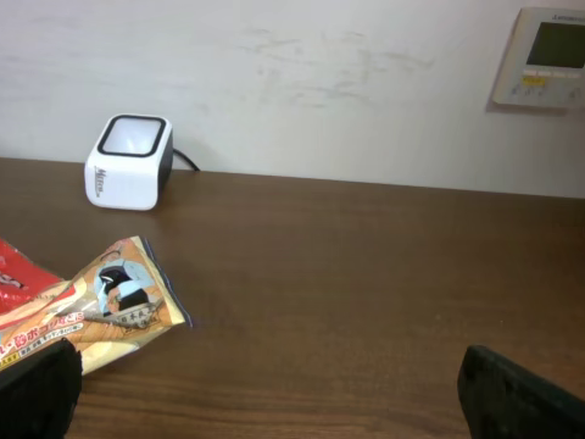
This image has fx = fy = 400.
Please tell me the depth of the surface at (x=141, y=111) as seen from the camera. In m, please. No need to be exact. 0.58 m.
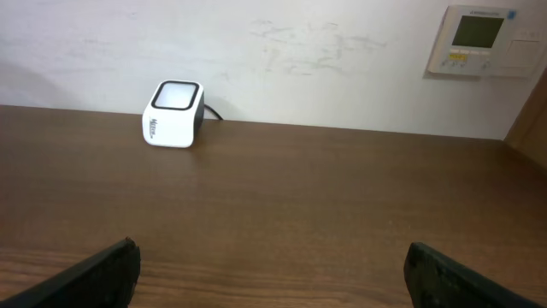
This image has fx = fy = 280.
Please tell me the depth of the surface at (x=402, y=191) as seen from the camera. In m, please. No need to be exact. 0.44 m.
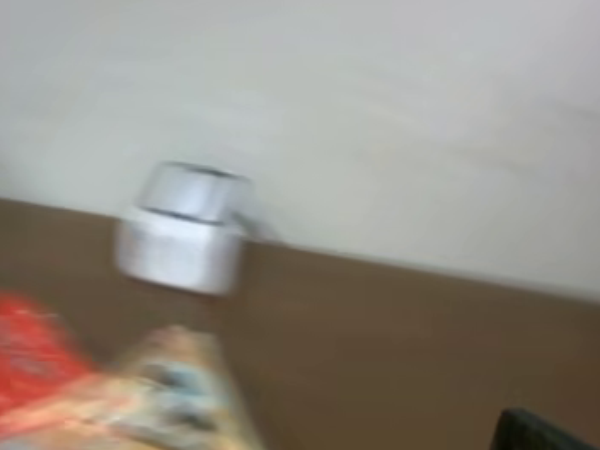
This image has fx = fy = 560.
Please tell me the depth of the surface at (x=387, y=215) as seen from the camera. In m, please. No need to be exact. 0.64 m.
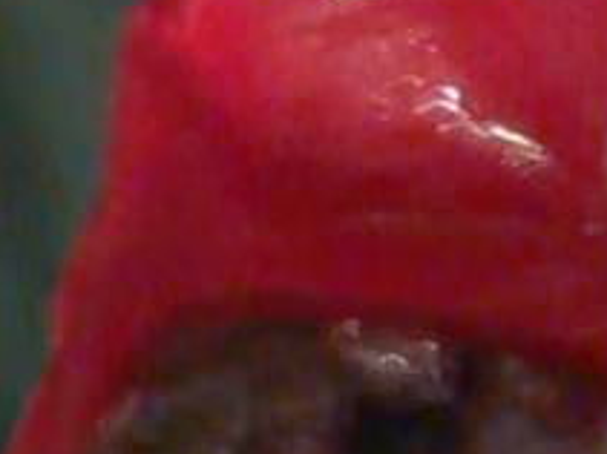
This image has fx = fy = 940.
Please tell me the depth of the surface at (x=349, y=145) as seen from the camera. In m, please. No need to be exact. 0.08 m.
